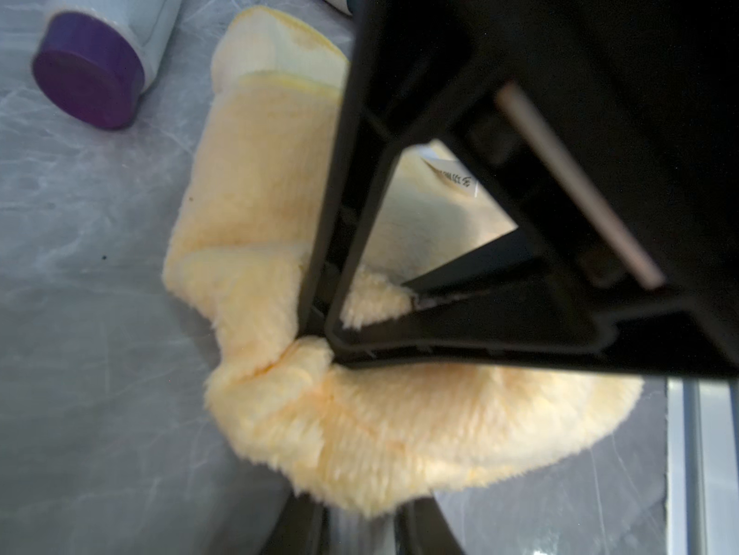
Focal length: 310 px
In the depth comparison of the spot at (116, 504) and the spot at (608, 492), the closer one is the spot at (116, 504).
The estimated depth of the spot at (87, 344) from the camera is 9 cm.
The spot at (24, 522) lies at roughly 7 cm from the camera.
The camera is separated from the spot at (402, 527) by 8 cm.
In camera coordinates, the spot at (161, 56) has a depth of 13 cm.
From the lens, the spot at (101, 372) is about 9 cm away.
